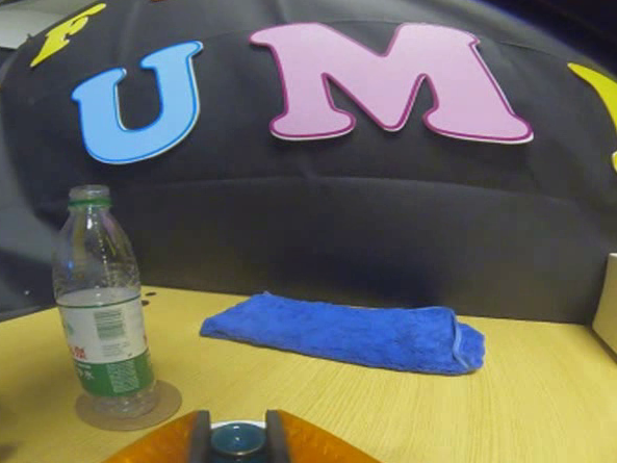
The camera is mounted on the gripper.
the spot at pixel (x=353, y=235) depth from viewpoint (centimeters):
47.7
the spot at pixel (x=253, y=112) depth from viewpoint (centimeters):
46.2
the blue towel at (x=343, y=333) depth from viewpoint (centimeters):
37.2
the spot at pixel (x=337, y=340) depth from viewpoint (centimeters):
34.8
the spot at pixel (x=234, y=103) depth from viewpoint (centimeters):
46.4
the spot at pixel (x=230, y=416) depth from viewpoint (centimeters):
20.1
